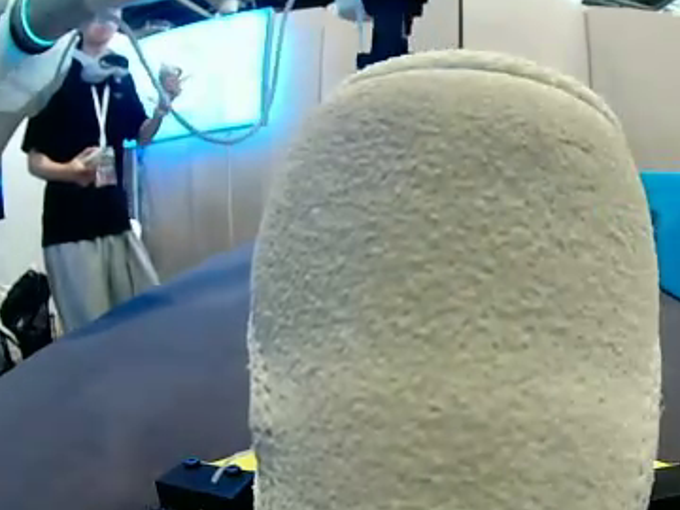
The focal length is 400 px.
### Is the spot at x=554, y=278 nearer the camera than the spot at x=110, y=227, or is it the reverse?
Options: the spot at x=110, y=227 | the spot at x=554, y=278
the spot at x=554, y=278

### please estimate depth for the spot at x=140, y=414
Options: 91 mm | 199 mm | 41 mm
199 mm

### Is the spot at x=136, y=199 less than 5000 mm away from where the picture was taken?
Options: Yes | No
Yes

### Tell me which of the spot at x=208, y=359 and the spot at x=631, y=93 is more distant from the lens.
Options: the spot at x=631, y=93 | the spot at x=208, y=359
the spot at x=631, y=93

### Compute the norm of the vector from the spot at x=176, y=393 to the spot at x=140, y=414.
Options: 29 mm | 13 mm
29 mm

